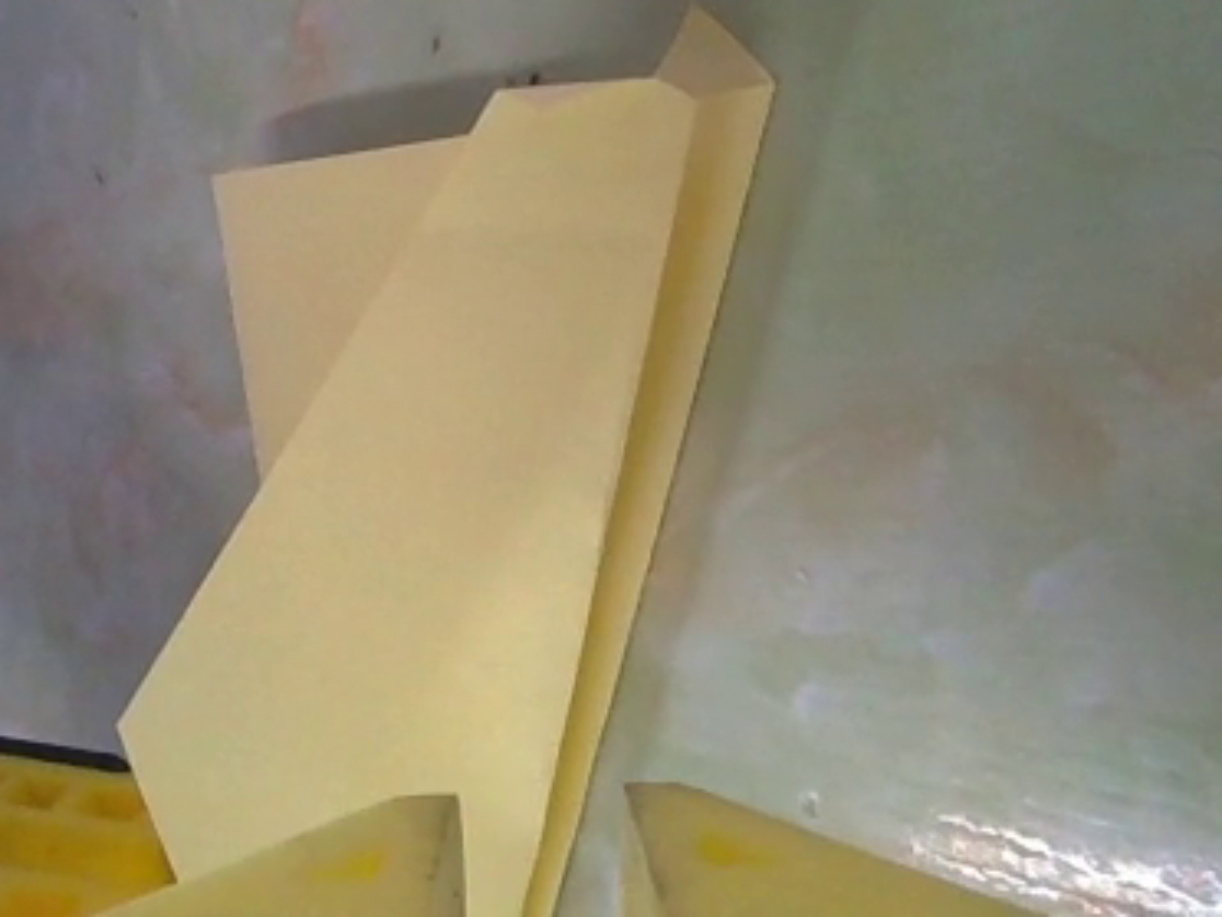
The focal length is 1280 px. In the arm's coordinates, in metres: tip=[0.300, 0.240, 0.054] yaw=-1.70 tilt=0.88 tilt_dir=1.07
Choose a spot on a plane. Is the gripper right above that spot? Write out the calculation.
Plane: pixel (474, 478)
Spot straight below the gripper: (861, 686)
Offset right in the picture ≈ -0.045 m
Offset up in the picture ≈ 0.013 m
Picture right, in the arm's axes = (cos(yaw), sin(yaw)) = (cos(-1.70), sin(-1.70)) = (-0.129, -0.992)
Picture up, in the arm's axes = (-sin(yaw), cos(yaw)) = (0.992, -0.129)
Move = offset right · picture right + offset up · picture up = -0.045 · (-0.129, -0.992) + 0.013 · (0.992, -0.129) = (0.019, 0.043) m
Target = tip + move = (0.300, 0.240) + (0.019, 0.043) = (0.319, 0.283) m
Distance to move = √(0.019² + 0.043²) = 0.047 m
Lined up (within 0.02 m)? 0.047 ≥ 0.02, so no
